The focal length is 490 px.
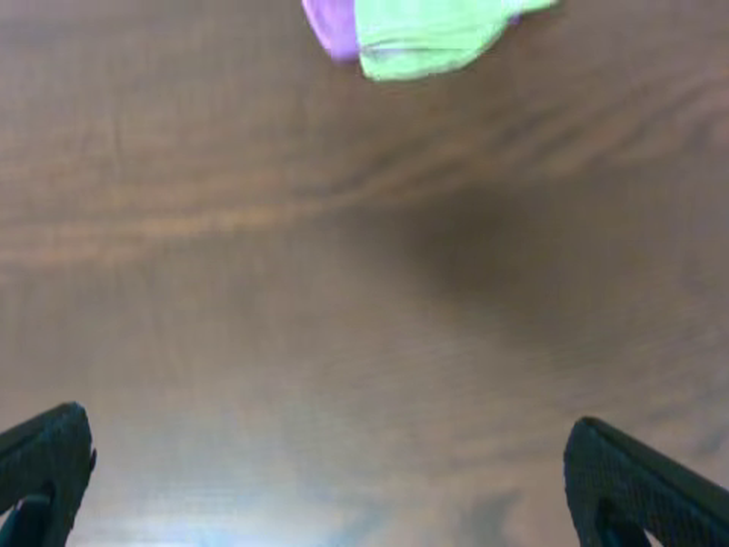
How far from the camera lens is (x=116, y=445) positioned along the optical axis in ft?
0.93

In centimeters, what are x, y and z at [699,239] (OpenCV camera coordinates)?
(20.0, -2.0, 30.9)

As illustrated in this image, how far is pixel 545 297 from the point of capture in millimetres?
302

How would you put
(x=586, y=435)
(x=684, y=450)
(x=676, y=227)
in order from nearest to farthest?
(x=586, y=435)
(x=684, y=450)
(x=676, y=227)

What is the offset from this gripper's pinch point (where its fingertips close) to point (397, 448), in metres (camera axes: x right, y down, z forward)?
(0.025, 0.064, 0.185)

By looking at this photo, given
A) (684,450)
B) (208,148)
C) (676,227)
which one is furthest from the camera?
(208,148)

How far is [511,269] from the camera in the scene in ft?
1.01

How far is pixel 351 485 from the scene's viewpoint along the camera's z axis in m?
0.27

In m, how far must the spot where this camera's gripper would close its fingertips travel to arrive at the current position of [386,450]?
0.20

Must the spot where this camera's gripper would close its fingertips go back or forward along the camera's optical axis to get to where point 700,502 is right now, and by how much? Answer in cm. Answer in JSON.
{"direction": "back", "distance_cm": 2.8}

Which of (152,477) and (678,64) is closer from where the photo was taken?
(152,477)

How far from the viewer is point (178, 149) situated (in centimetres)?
34.0

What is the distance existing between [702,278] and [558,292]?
0.08m

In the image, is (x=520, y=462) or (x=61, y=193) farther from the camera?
(x=61, y=193)

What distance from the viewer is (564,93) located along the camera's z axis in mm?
342

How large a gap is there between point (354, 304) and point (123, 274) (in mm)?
154

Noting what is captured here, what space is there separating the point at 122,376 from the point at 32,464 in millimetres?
244

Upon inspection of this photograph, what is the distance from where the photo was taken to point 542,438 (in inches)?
10.97

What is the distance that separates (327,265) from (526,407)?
143 mm

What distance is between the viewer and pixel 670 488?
7.1cm

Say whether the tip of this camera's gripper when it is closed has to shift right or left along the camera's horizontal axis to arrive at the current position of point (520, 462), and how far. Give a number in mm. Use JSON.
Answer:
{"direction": "right", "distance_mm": 92}

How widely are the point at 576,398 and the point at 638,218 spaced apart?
11.9 cm

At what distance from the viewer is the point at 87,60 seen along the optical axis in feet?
1.20

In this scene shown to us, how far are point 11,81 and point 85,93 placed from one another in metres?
0.07

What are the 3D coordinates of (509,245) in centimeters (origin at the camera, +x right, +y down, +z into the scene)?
(8.9, -1.7, 31.2)

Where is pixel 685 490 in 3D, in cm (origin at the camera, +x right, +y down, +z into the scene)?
(4.3, 2.9, 7.0)

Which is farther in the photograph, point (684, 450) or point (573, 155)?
point (573, 155)
